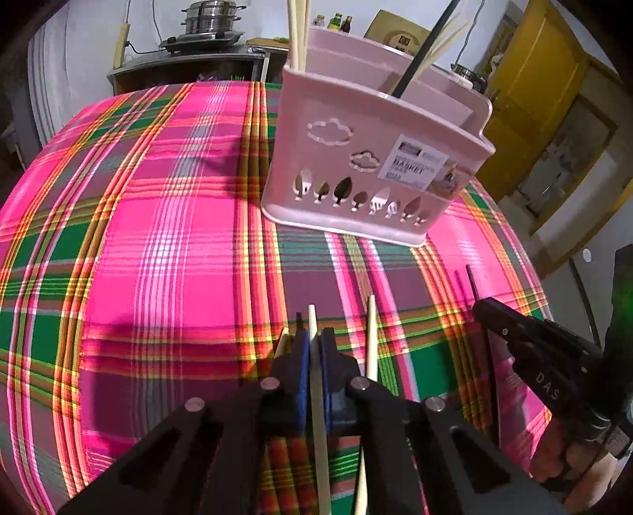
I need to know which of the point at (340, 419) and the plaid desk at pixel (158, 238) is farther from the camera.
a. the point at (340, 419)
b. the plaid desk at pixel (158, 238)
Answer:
b.
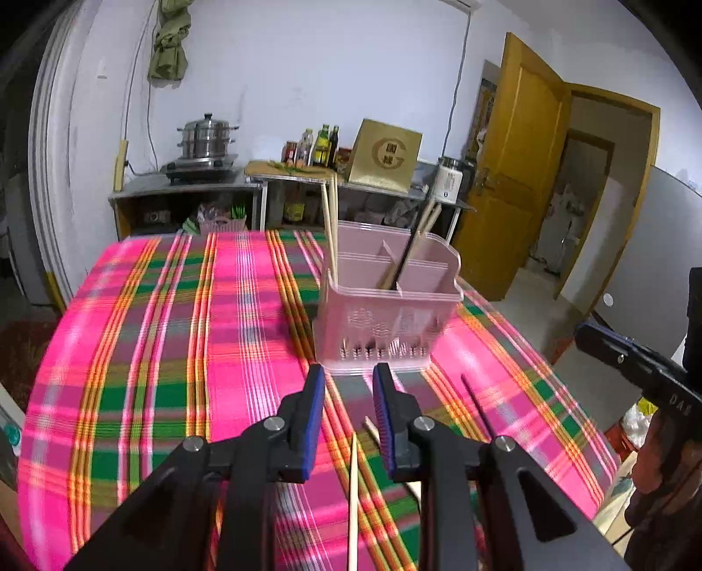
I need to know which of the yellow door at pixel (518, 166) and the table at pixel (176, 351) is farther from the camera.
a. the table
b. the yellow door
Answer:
b.
